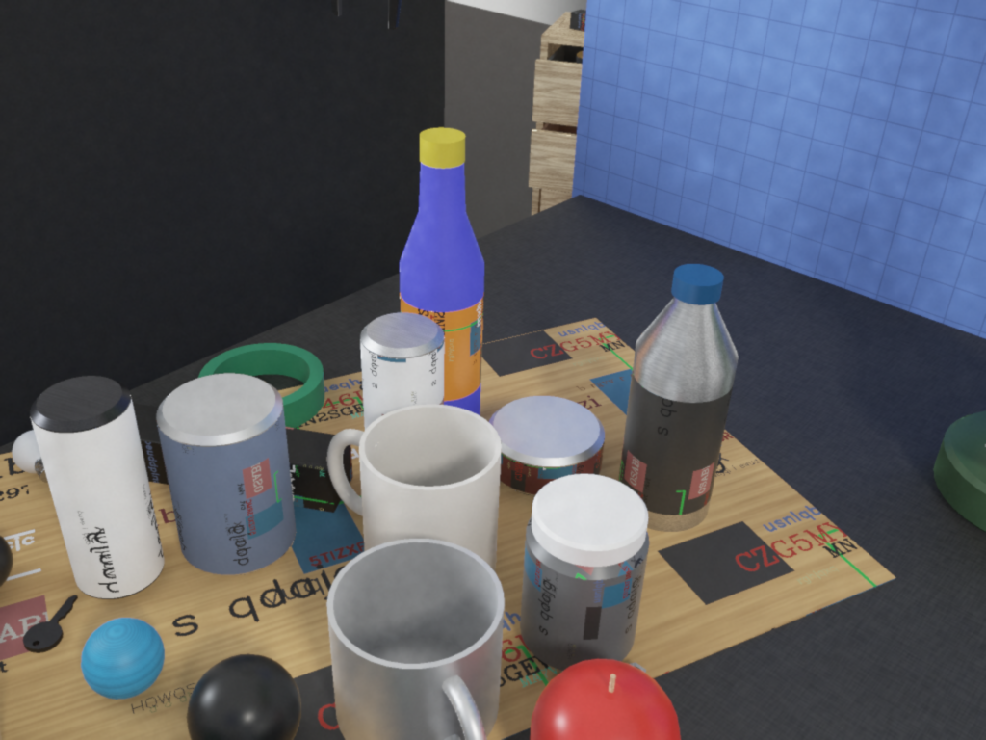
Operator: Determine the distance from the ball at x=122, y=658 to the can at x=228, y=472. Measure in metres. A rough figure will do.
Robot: 0.11 m
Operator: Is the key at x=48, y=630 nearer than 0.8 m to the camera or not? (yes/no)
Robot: Yes
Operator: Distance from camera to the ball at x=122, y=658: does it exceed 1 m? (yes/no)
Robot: No
